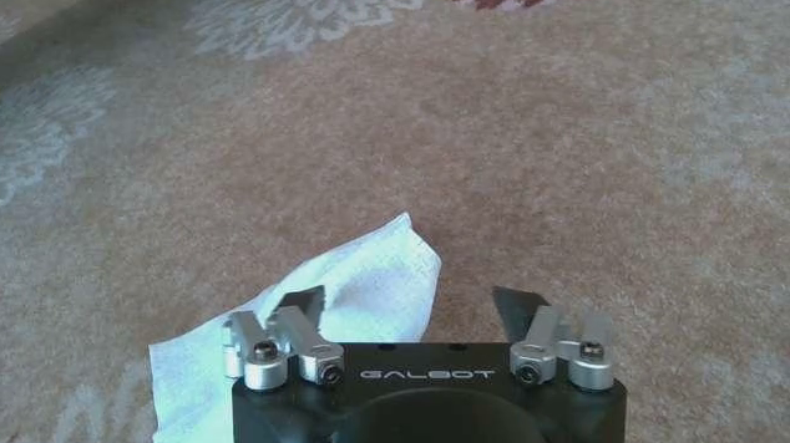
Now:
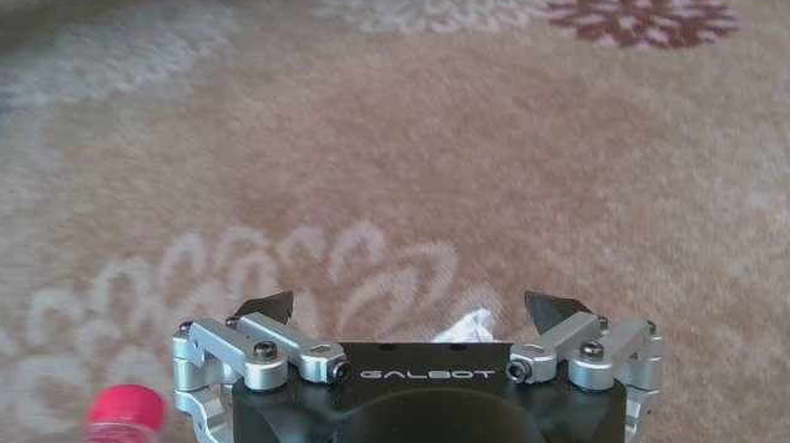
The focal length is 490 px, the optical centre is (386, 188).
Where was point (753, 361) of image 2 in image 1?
[751, 397]
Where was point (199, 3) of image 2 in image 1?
[72, 70]
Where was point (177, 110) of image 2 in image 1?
[57, 217]
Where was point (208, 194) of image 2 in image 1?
[100, 325]
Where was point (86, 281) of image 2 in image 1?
out of view
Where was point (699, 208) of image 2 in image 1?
[649, 196]
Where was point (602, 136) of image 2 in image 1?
[525, 127]
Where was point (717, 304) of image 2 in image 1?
[694, 325]
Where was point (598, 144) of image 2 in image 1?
[523, 140]
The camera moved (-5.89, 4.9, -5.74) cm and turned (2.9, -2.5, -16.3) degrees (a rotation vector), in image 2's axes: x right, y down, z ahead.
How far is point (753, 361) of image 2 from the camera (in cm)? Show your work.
Same point in image 1: (751, 397)
Lens distortion: small
With the camera's turn undone = (751, 397) rotated by (-2.9, 2.5, 16.3) degrees = (714, 538)
Parallax in y = 538 - 361 = 177 px
Pixels from centre = 538 - 188 = 350 px
Depth = (focal length × move down - pixels from centre × move ahead) / parallax = (490 × 4.9 - 350 × (-5.74)) / 177 = (2401 - (-2009)) / 177 = 4410 / 177 = 24.9 cm
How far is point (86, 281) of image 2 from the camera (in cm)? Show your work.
Same point in image 1: out of view, so can't triangulate
Estimated depth ≈ 33.3 cm
